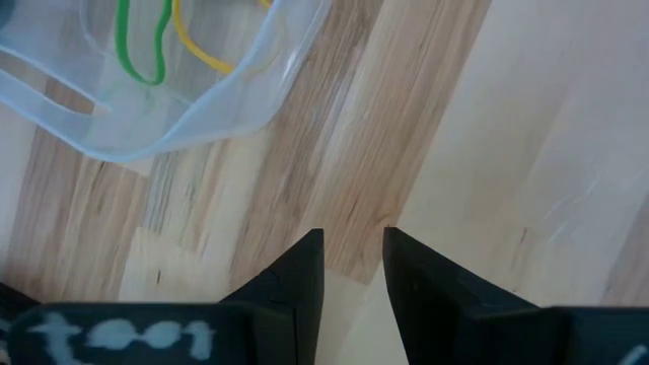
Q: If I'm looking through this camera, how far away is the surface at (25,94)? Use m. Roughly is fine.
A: 0.19 m
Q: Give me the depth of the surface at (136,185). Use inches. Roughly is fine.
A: 7 in
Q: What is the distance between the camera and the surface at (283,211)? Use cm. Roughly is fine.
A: 17 cm
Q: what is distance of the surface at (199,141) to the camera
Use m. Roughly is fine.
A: 0.17 m
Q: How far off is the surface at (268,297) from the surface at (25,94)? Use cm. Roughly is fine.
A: 22 cm
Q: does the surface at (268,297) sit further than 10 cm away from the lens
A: no
